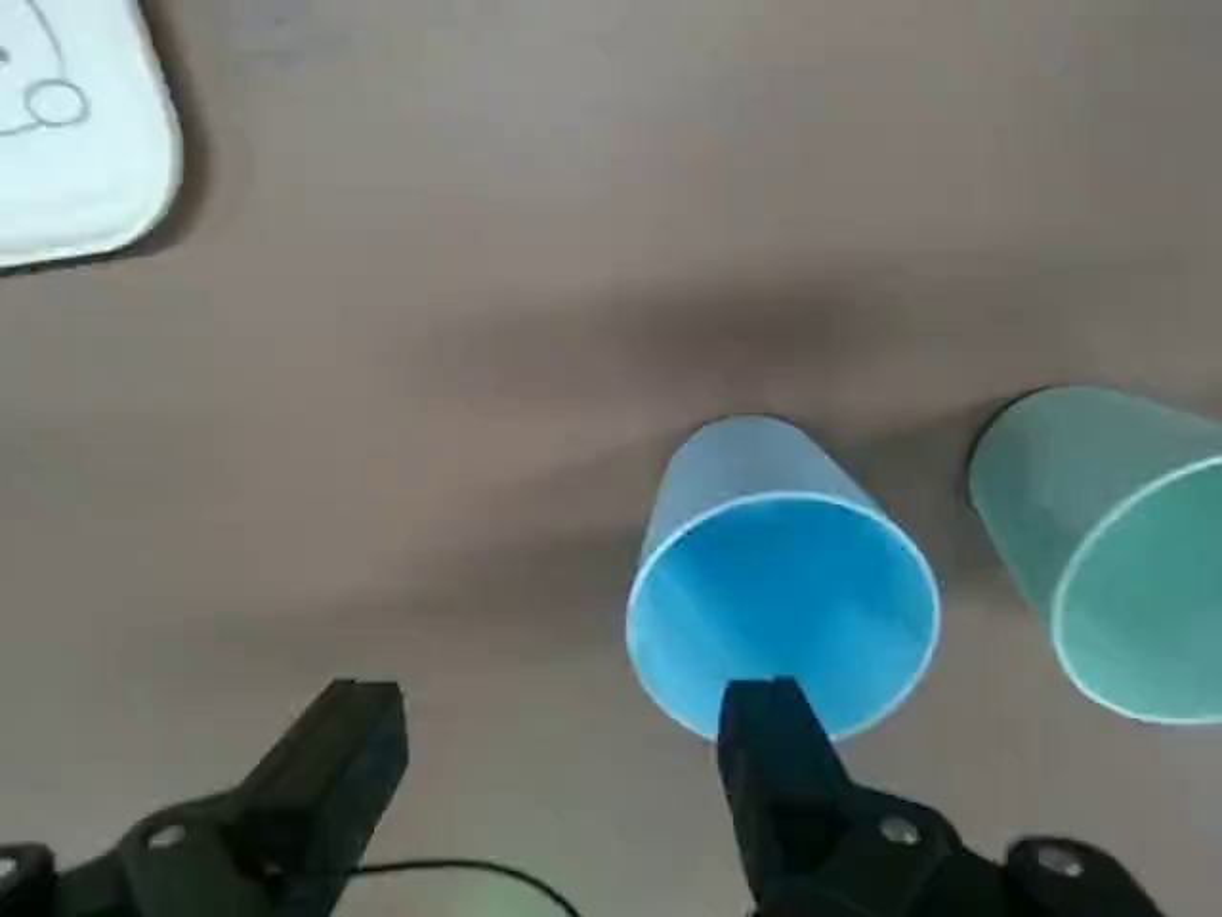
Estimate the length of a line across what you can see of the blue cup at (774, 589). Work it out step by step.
Actual size ~ 7.5 cm
Opposite edges: (659, 705), (867, 497)
Apparent size = sqrt((867 - 659)**2 + (705 - 497)**2) = 294 px
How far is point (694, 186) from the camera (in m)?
0.22
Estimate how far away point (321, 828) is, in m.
0.10
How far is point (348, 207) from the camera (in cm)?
22.6
